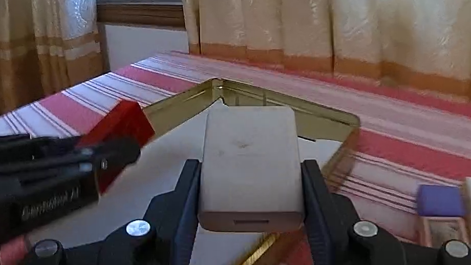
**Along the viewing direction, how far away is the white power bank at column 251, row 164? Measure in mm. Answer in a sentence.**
The camera is separated from the white power bank at column 251, row 164 by 110 millimeters.

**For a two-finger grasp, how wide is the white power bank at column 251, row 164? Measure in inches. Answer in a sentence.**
In reality, the white power bank at column 251, row 164 is 1.4 inches wide.

